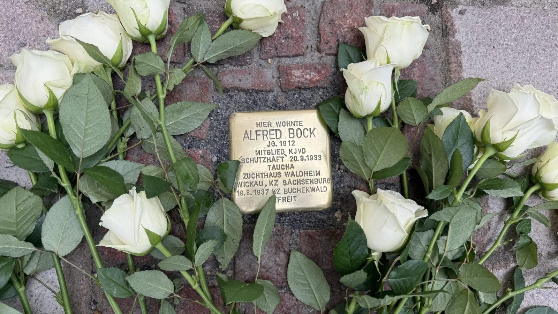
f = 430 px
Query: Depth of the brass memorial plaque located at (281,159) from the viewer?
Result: 42.0 centimeters
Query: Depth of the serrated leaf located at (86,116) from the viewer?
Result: 35.2 centimeters
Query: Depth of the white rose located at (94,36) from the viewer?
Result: 37.3 centimeters
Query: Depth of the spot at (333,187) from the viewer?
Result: 42.7 centimeters
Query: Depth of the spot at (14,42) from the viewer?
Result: 42.6 centimeters
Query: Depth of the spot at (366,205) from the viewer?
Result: 36.0 centimeters
